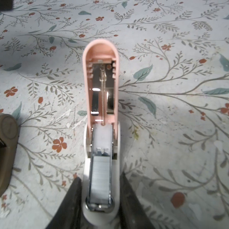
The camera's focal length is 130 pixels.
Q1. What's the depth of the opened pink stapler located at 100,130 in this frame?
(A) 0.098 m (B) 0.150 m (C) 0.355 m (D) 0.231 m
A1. A

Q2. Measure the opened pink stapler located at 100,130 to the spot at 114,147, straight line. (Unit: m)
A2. 0.016 m

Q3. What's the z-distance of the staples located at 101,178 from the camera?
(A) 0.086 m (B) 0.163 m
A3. A

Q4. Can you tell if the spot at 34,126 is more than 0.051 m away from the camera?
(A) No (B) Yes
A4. B

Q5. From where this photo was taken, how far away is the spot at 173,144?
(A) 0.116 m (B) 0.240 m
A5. A

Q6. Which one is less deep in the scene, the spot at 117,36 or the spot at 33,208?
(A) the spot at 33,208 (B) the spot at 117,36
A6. A

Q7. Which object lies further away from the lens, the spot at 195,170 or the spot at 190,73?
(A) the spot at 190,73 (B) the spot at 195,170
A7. A

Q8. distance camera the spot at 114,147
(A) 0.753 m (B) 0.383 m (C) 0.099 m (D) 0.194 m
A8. C

